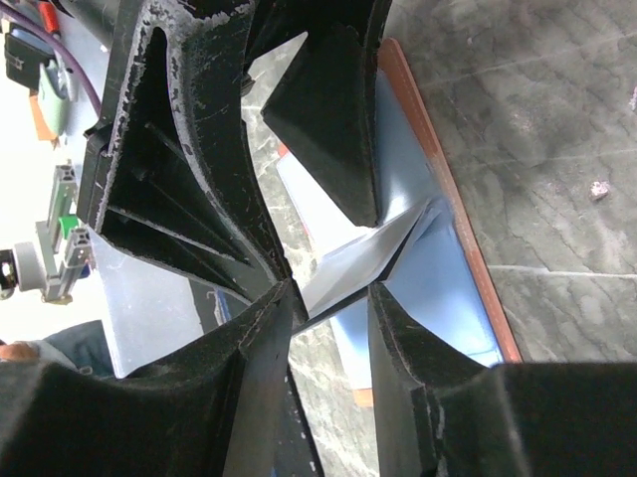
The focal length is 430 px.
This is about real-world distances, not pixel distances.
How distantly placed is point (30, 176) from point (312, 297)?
2.759 meters

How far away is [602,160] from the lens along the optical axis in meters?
0.133

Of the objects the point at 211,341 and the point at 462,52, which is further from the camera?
the point at 462,52

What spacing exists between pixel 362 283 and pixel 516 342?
69 millimetres

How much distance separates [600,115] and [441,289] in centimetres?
9.2

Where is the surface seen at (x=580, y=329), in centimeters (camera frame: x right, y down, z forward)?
(9.2, 3.2, 14.5)

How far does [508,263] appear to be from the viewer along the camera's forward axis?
0.164 m

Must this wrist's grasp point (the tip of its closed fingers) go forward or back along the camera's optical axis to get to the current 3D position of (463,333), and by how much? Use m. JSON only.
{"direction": "forward", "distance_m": 0.034}

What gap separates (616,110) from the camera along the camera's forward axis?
0.128 m

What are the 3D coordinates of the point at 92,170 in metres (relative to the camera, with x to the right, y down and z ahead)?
(-0.063, -0.019, 0.124)

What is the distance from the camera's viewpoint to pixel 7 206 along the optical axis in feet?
7.667

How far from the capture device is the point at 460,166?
6.88 inches

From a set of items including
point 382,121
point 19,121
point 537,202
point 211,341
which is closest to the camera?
point 211,341

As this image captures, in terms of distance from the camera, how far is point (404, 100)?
19.1cm

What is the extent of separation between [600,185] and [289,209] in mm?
179

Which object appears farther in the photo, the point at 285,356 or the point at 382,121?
the point at 382,121

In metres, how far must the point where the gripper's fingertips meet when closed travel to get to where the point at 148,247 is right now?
0.064

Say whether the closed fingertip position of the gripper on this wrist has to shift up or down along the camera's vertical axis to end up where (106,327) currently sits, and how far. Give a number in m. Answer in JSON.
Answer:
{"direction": "down", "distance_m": 0.133}

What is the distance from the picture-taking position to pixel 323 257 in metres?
0.254

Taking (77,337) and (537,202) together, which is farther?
(77,337)

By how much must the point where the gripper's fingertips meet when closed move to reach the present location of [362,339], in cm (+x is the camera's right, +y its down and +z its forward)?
(2.1, 3.8, 8.9)

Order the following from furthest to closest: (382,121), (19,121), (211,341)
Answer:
(19,121) → (382,121) → (211,341)

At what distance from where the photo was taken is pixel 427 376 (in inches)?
2.70

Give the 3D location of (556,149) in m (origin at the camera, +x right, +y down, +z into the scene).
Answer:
(0.083, -0.031, 0.144)

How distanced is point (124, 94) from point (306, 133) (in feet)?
0.368

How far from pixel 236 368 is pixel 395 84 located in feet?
0.515

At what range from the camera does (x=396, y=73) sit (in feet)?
0.632
